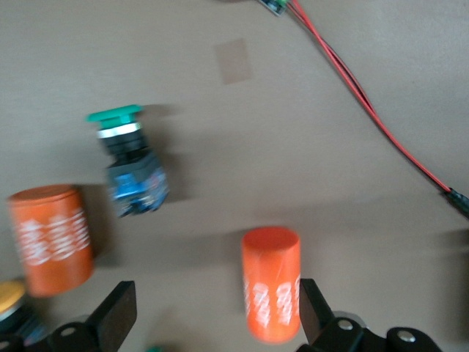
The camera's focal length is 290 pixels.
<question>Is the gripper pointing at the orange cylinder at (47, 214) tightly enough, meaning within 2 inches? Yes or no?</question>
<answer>No</answer>
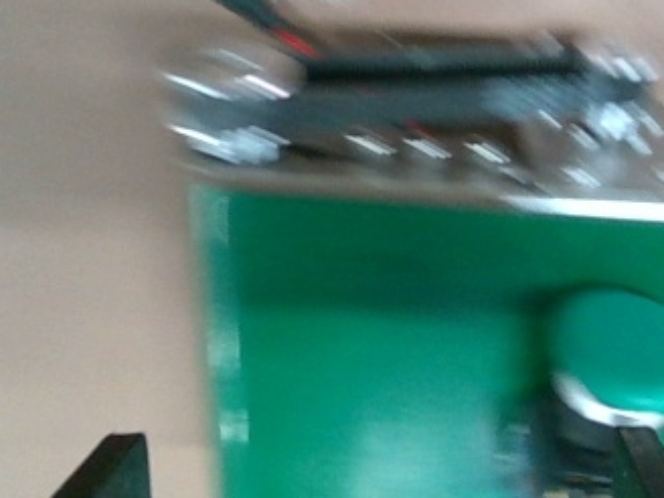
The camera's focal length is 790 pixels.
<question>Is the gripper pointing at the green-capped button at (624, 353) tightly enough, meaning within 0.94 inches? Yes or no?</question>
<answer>No</answer>
